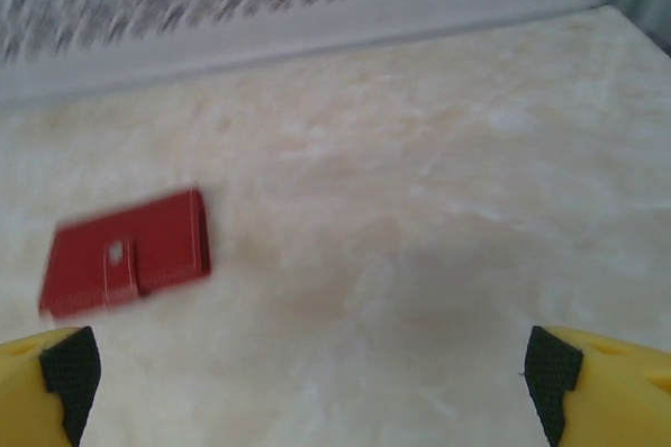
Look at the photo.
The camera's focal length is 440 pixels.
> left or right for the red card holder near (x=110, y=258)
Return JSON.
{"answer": "left"}
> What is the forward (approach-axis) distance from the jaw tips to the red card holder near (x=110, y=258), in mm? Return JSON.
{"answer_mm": 163}
